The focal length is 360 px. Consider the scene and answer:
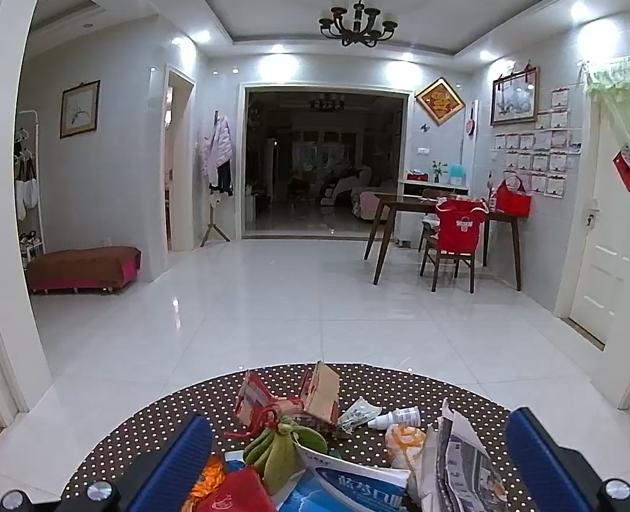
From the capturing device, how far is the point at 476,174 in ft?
13.354

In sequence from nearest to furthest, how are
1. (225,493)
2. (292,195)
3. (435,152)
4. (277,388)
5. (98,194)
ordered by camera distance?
(225,493) < (277,388) < (98,194) < (435,152) < (292,195)

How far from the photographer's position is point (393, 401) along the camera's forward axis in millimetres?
435

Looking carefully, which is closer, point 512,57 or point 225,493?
point 225,493

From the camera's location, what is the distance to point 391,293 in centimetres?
287.6

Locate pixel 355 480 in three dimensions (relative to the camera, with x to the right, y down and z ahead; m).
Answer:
(0.030, 0.182, 0.249)

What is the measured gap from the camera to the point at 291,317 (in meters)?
2.415

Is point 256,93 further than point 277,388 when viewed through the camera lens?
Yes

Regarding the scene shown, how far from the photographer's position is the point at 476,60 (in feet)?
11.781

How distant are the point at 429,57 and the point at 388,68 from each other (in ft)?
1.833

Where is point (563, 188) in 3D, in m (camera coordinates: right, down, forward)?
(1.970, -0.633, 2.367)

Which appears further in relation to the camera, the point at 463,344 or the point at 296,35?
the point at 296,35

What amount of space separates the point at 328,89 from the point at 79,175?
3133mm

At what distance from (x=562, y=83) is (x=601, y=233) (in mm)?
1361

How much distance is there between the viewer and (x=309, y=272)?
11.303 feet

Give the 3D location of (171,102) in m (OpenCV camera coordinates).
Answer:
(-1.770, -1.913, 3.871)

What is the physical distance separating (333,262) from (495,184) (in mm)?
2012

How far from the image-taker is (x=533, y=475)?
0.237ft

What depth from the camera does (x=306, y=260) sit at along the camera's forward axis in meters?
3.863

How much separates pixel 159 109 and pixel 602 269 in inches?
159.63

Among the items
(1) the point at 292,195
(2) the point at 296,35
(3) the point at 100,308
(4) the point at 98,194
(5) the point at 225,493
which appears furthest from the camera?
(1) the point at 292,195

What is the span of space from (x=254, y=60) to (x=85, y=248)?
305.5 cm

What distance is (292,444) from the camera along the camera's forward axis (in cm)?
27.3
